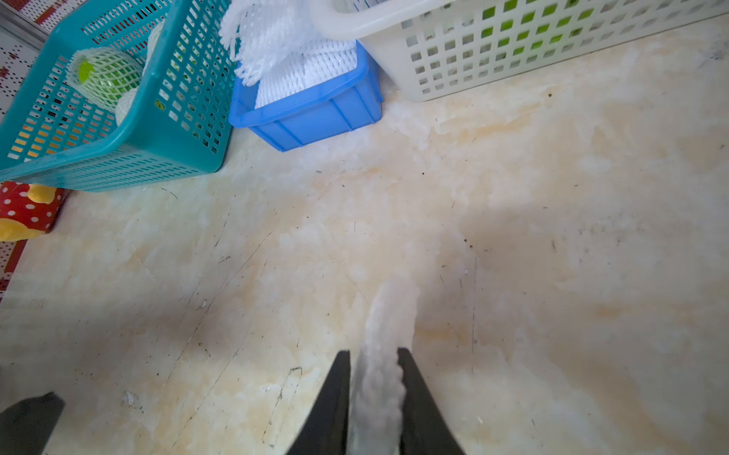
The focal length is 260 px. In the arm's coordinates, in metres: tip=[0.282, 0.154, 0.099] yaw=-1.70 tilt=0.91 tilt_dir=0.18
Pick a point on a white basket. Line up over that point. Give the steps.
White basket: pixel (444, 48)
Going straight down, the gripper lands at: (417, 354)
Offset right in the image ≈ 0.041 m
Offset up in the image ≈ 0.170 m
Image right, in the arm's axes = (cos(yaw), sin(yaw)) = (cos(-1.70), sin(-1.70)) = (-0.129, -0.992)
Image up, in the arm's axes = (-sin(yaw), cos(yaw)) = (0.992, -0.129)
Move = offset right × image right + offset up × image up = 0.041 × (-0.129, -0.992) + 0.170 × (0.992, -0.129) = (0.163, -0.063) m
New position = tip + move = (0.282, 0.154) + (0.163, -0.063) = (0.445, 0.091) m
Distance to move = √(0.163² + (-0.063)²) = 0.175 m
Already lined up (within 0.02 m)? 0.175 ≥ 0.02, so no
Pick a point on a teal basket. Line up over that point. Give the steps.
Teal basket: pixel (178, 130)
Going straight down, the gripper lands at: (417, 354)
Offset right in the image ≈ -0.206 m
Offset up in the image ≈ 0.180 m
Image right, in the arm's axes = (cos(yaw), sin(yaw)) = (cos(-1.70), sin(-1.70)) = (-0.129, -0.992)
Image up, in the arm's axes = (-sin(yaw), cos(yaw)) = (0.992, -0.129)
Move = offset right × image right + offset up × image up = -0.206 × (-0.129, -0.992) + 0.180 × (0.992, -0.129) = (0.205, 0.181) m
New position = tip + move = (0.282, 0.154) + (0.205, 0.181) = (0.487, 0.335) m
Distance to move = √(0.205² + 0.181²) = 0.273 m
Already lined up (within 0.02 m)? 0.273 ≥ 0.02, so no
